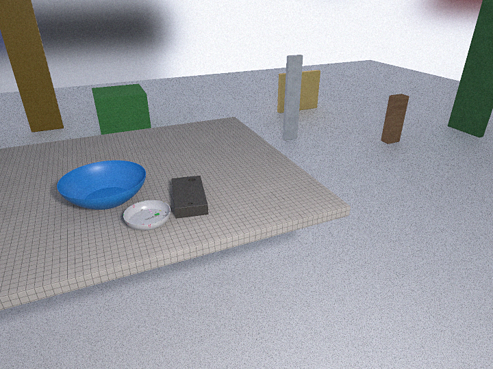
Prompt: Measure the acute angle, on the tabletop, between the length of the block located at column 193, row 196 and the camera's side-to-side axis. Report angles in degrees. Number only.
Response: 77

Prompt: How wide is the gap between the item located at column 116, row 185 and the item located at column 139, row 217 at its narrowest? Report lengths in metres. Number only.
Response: 0.020

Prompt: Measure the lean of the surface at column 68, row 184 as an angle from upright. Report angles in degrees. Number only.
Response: 33

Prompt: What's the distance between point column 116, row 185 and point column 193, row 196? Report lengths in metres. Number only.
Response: 0.231

